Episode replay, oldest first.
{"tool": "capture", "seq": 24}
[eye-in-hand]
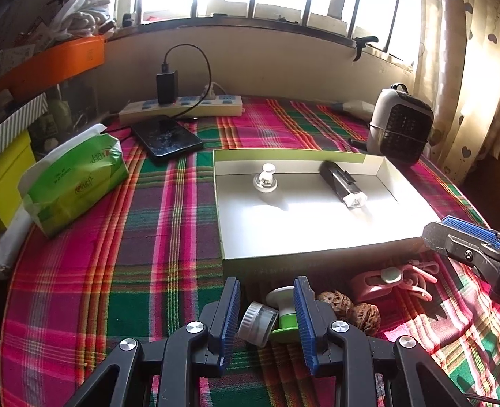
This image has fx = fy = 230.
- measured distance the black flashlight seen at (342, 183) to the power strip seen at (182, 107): 0.327 m
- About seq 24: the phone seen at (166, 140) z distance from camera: 0.315 m
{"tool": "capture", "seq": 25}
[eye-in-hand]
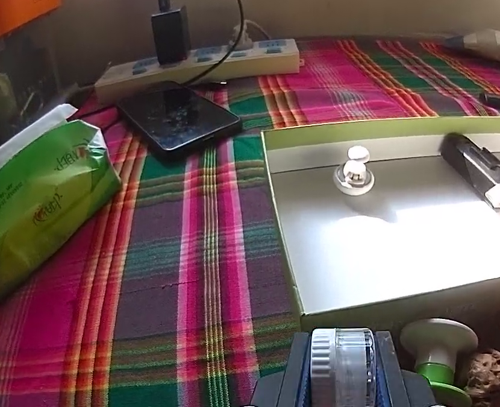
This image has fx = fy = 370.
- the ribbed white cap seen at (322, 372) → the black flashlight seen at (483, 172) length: 0.192 m
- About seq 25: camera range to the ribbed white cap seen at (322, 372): 0.095 m
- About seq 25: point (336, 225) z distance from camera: 0.216 m
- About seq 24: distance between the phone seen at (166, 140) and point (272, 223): 0.212 m
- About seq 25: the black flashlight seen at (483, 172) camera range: 0.212 m
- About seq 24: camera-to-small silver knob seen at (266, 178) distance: 0.237 m
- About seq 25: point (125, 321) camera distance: 0.186 m
